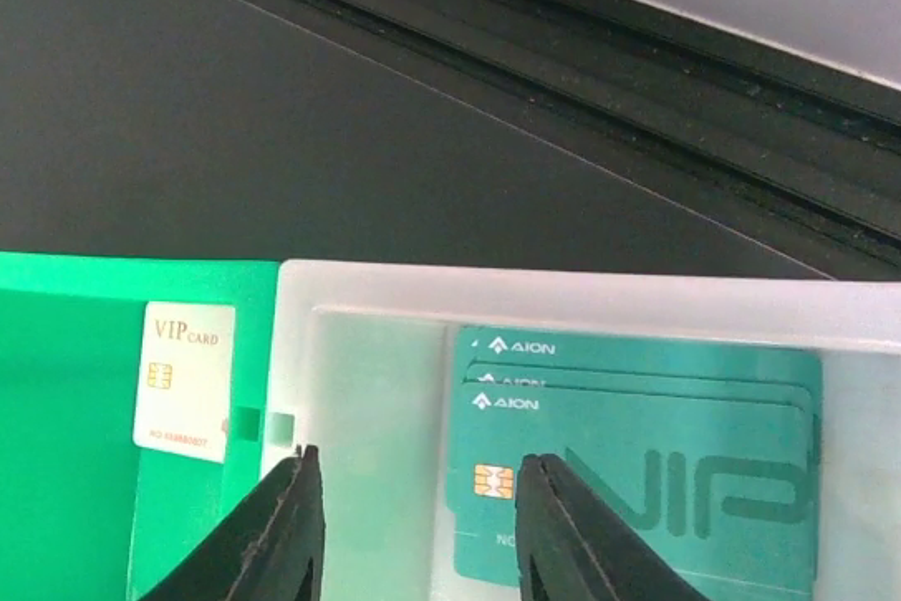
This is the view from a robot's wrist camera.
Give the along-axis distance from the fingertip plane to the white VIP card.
Approximately 126 mm.

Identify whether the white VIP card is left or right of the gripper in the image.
Left.

